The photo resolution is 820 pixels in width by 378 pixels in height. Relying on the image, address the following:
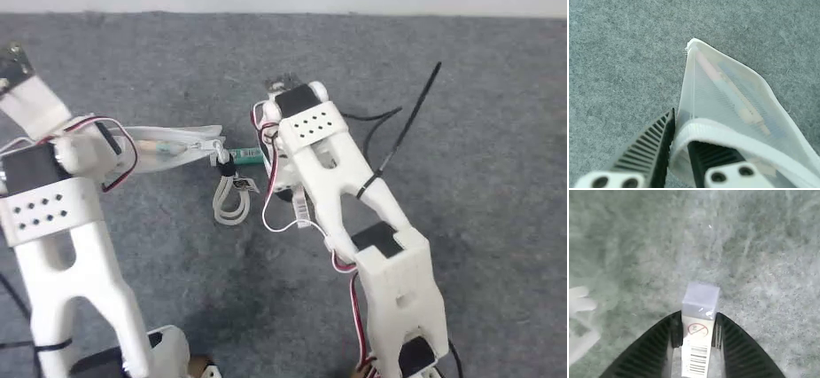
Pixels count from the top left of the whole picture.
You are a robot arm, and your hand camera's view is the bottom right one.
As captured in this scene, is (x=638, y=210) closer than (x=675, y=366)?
Yes

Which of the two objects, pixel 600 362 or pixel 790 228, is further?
pixel 600 362

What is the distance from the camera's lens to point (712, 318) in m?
0.12

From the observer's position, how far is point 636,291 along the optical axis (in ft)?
0.57

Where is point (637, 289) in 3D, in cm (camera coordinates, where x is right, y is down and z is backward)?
(-4.2, 0.4, -17.2)

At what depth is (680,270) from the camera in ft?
0.53

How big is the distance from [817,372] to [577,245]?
22.2cm

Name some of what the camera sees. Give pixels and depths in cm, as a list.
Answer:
- small white barcode-labelled eraser (700, 300): 11.9 cm

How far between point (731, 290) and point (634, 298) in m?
0.07

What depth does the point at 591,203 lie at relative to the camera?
0.464 ft

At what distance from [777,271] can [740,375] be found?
0.09 metres

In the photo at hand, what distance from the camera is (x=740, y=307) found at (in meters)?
0.17

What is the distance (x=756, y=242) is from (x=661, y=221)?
6.2cm

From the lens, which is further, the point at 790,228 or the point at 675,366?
the point at 675,366

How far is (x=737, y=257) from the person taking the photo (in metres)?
0.15

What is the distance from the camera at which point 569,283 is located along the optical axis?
0.17 metres

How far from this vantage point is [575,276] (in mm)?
169

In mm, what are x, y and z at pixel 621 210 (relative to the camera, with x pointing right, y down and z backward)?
(-43, -45, -142)
